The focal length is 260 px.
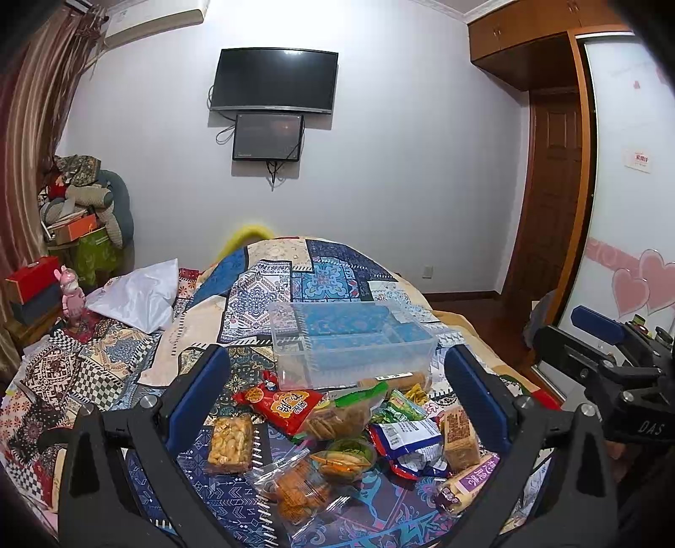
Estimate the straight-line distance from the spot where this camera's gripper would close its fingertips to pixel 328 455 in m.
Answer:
0.143

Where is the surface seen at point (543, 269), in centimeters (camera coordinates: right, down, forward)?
(162.2, -1.9, 158.0)

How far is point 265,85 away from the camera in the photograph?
3.799ft

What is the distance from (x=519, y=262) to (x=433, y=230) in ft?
2.961

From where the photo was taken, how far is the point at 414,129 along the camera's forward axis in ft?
4.889

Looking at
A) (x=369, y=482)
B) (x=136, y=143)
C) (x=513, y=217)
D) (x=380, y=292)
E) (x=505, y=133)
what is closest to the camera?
(x=369, y=482)

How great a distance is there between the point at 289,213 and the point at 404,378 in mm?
1367

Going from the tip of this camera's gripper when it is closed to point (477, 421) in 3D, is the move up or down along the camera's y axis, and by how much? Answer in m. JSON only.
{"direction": "down", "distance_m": 0.020}

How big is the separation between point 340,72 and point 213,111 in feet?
2.646

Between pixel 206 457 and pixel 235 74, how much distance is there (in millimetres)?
1677

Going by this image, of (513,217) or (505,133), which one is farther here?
(513,217)

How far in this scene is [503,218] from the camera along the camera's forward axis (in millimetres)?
1889

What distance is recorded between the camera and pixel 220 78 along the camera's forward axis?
3.532 ft

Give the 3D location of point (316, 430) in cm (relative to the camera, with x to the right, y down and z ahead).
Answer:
(-2.3, 17.3, 24.6)

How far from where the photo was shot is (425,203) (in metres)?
1.707

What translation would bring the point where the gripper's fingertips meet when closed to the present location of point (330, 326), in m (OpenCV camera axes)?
(-0.016, 0.078, 0.408)

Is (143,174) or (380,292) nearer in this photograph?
(380,292)

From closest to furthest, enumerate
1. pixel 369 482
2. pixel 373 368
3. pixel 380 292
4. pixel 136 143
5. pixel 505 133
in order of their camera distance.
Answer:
pixel 369 482 → pixel 373 368 → pixel 380 292 → pixel 136 143 → pixel 505 133

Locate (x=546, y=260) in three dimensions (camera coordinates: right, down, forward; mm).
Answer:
(1630, -92, 1549)

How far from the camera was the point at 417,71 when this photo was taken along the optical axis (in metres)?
1.328

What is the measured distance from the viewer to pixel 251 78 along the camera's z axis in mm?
1121

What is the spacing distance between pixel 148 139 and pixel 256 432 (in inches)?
69.38

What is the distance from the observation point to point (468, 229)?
1861 mm

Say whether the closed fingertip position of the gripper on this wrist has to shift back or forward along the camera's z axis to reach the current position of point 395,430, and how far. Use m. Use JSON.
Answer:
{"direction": "forward", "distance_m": 0.115}

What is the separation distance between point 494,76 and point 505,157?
0.736 m

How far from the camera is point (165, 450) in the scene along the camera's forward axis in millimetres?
43
